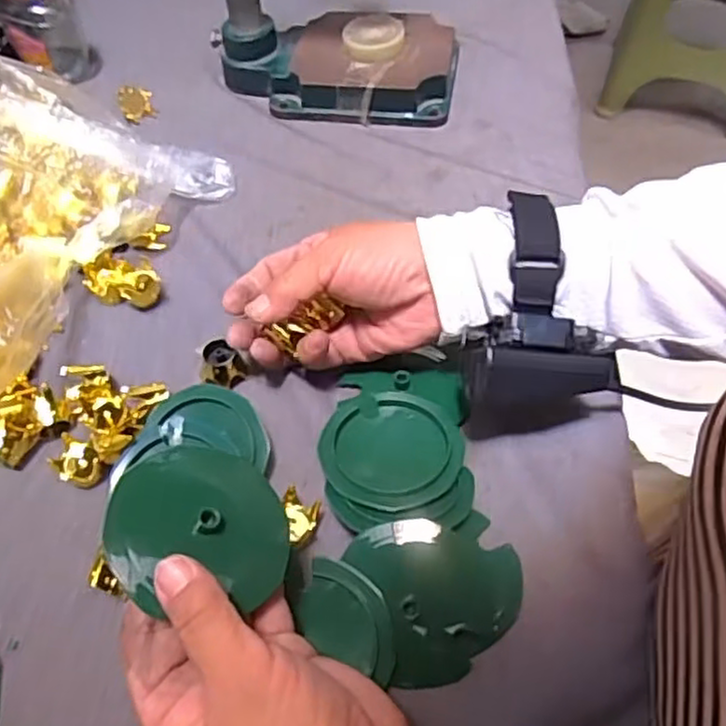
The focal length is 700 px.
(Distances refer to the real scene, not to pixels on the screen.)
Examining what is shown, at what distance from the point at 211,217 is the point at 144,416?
0.617 ft

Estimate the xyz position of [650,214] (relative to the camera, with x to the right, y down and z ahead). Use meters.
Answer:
(0.143, -0.074, 0.362)

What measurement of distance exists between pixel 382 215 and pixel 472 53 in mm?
231

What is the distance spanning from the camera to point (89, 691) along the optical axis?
327 mm

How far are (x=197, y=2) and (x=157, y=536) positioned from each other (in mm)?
623

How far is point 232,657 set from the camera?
0.24 m

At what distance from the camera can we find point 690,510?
30.0 cm

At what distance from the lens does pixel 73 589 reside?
361mm

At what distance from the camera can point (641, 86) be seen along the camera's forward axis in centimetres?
177.9

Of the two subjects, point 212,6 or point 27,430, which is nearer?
point 27,430

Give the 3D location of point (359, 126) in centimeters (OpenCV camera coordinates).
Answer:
(-0.4, -19.8, 59.3)

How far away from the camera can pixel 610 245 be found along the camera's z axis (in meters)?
0.36

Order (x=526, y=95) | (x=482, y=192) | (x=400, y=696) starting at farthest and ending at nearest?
(x=526, y=95)
(x=482, y=192)
(x=400, y=696)

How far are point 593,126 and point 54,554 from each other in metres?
1.85

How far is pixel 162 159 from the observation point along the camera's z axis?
52.7cm

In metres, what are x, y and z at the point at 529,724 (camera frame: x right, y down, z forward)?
(0.075, 0.163, 0.313)

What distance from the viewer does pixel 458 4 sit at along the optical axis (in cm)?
72.8

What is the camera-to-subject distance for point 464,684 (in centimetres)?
32.4

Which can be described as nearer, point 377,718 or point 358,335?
point 377,718

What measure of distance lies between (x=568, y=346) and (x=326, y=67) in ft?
1.19

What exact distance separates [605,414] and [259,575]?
215 millimetres

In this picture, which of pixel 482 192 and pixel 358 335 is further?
pixel 482 192

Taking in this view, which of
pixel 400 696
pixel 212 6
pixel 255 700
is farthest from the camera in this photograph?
pixel 212 6
